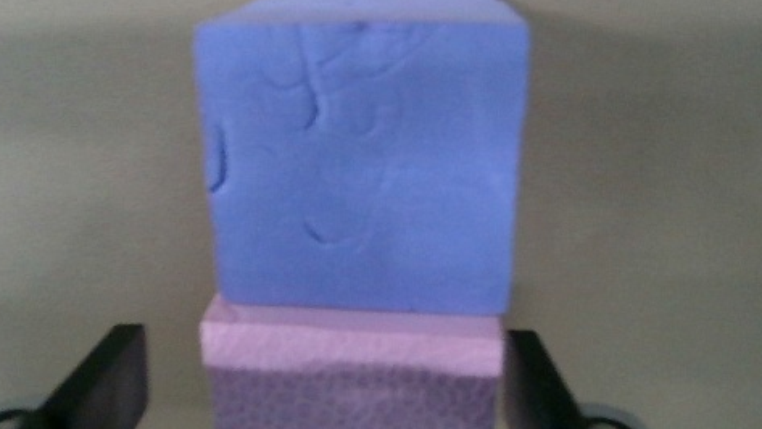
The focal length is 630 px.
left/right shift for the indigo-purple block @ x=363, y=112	right 1 centimetre
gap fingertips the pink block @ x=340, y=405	3 centimetres
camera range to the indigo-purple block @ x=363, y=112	12 centimetres
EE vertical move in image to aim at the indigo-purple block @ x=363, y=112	up
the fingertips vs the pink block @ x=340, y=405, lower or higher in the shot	higher
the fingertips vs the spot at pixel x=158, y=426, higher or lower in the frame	higher
